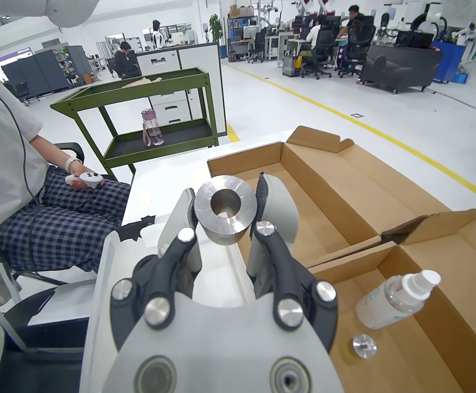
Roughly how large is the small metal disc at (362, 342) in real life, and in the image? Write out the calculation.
Actual size ≈ 2.4 cm
Endpoints: (359, 334), (369, 357)
Size in the image = √((369 - 359)² + (357 - 334)²) = 25 px
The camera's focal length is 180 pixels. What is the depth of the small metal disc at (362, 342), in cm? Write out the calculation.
Depth = focal length × actual size / size in the image = 180 × 2.4 / 25 = 17.3 cm
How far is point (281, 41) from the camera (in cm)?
441.1
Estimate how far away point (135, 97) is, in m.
0.822
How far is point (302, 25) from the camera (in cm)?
381.9
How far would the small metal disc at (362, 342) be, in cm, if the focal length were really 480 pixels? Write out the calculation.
Depth = focal length × actual size / size in the image = 480 × 2.4 / 25 = 46.1 cm
